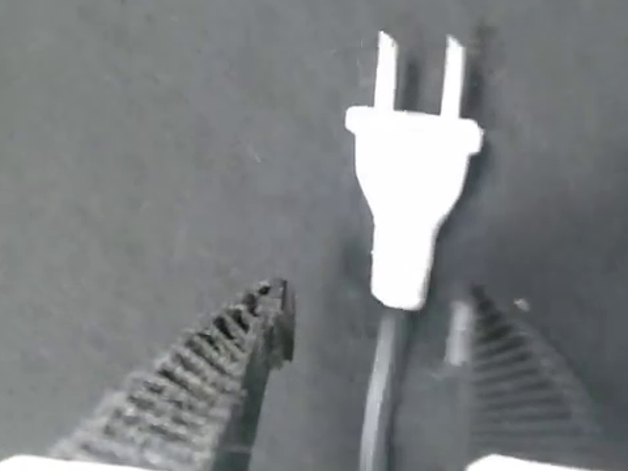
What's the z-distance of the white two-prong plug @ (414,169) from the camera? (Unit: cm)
11.7 centimetres

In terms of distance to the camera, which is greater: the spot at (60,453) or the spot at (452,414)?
the spot at (452,414)

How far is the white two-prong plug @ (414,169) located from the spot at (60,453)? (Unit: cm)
7.6 centimetres

